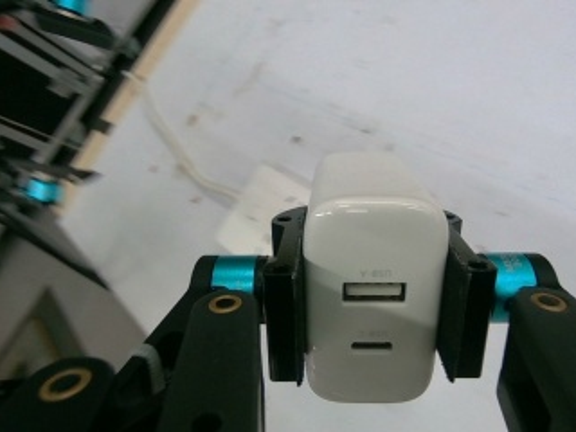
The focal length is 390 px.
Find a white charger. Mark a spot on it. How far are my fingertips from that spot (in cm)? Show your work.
Where the fingertips would meet: pixel (352, 238), depth ≈ 11.2 cm
White charger: pixel (377, 229), depth ≈ 8.2 cm
Ahead = object depth - fingertip depth = 8.2 - 11.2 = -3.0 cm
Right of the fingertips ≈ 0.3 cm
Down from the fingertips ≈ -0.4 cm
Straight-line distance = √(ahead² + right² + down²) = √((-3.0)² + 0.3² + (-0.4)²) = 3.0 cm
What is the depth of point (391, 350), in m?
0.091
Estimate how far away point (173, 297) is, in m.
0.411
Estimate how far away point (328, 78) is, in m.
0.409
